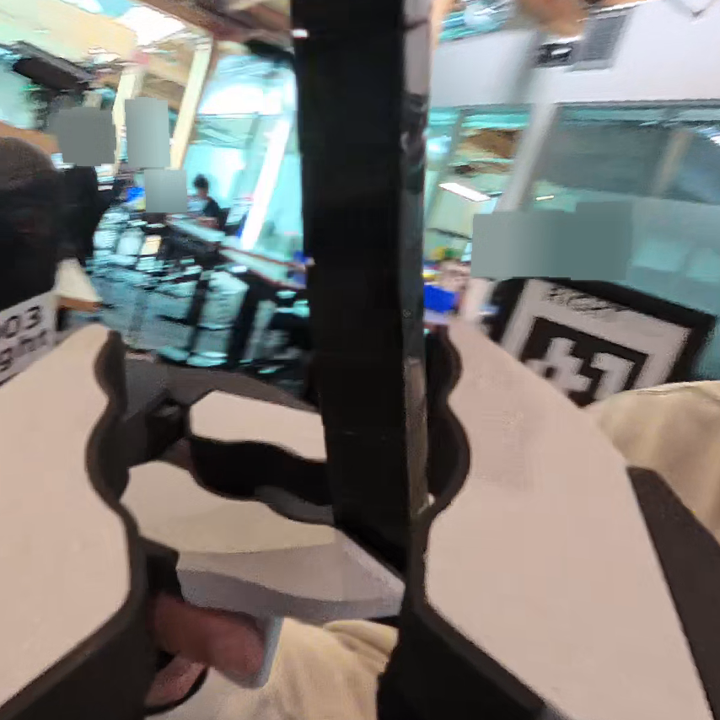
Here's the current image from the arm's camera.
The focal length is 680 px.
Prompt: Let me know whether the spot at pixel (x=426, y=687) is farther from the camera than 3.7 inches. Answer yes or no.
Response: No.

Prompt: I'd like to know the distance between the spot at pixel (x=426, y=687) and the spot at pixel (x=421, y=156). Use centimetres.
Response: 8.7 centimetres.

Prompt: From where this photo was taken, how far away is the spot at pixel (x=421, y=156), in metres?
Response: 0.123 metres.

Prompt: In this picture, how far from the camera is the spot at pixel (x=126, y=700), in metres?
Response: 0.071 metres.

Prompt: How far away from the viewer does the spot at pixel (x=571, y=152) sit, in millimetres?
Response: 5194 millimetres.

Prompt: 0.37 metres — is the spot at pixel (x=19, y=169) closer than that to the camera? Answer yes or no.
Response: Yes.

